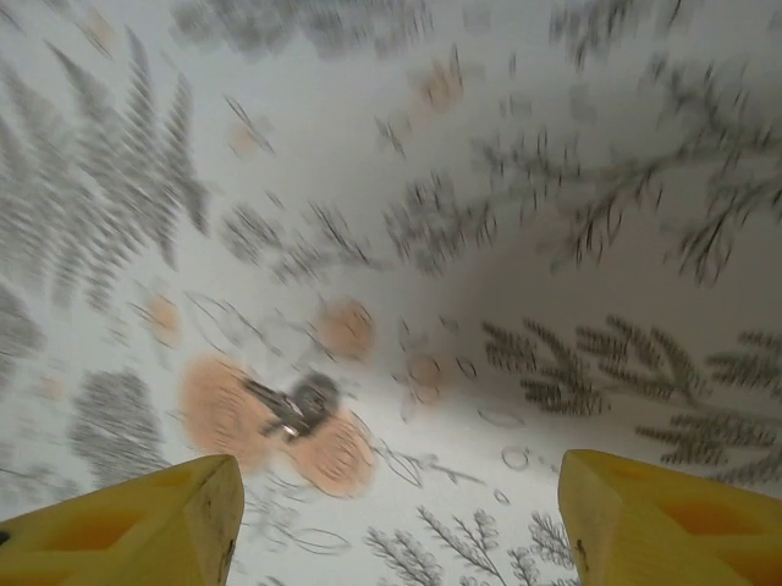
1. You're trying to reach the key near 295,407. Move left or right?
left
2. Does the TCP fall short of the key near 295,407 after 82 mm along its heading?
no
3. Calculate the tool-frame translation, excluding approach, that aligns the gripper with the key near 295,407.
left by 32 mm and down by 23 mm
